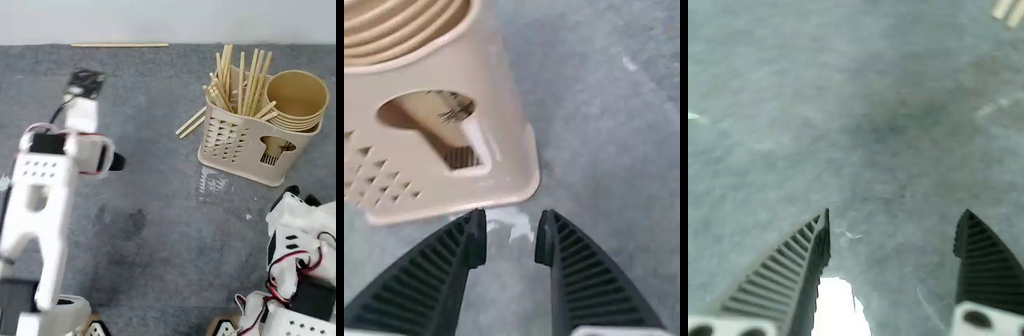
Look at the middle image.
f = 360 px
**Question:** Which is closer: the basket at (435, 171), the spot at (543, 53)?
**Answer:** It looks like the basket at (435, 171) is nearer.

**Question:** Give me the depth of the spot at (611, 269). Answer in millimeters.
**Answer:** Roughly 100 millimeters from the viewpoint.

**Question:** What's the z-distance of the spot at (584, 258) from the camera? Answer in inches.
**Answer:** About 4.2 inches from the camera.

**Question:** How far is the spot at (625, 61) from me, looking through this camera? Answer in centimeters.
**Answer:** The camera is 31.8 centimeters from the spot at (625, 61).

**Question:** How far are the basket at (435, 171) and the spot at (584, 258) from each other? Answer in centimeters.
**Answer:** Approximately 13.8 centimeters.

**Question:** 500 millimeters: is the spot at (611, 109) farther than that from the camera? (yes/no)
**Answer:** no

